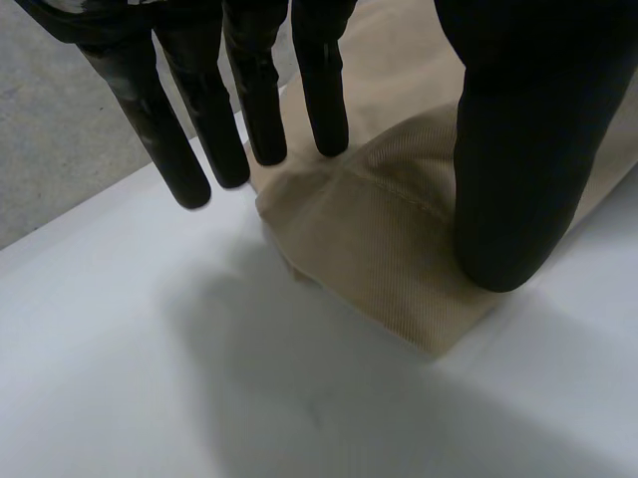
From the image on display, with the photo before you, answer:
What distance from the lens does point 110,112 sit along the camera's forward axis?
0.51 meters

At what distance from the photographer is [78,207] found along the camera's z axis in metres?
0.50

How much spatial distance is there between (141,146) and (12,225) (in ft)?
0.60

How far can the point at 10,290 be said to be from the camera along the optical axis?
1.264 feet

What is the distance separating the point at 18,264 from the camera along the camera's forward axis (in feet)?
1.40

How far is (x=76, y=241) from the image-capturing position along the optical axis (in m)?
0.43

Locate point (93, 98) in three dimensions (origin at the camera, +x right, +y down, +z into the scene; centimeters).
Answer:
(-28.8, -18.4, 49.3)

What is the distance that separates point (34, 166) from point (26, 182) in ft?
0.07

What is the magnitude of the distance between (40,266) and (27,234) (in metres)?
0.11

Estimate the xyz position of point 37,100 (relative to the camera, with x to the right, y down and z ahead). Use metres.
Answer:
(-0.337, -0.170, 0.462)

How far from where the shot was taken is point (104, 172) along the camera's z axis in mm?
518

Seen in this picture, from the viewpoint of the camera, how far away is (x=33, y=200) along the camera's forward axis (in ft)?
1.58

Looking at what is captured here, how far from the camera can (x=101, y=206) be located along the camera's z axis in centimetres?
48.1

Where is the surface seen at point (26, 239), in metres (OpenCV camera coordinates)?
(-0.357, -0.003, 0.472)

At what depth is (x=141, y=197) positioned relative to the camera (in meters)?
0.47
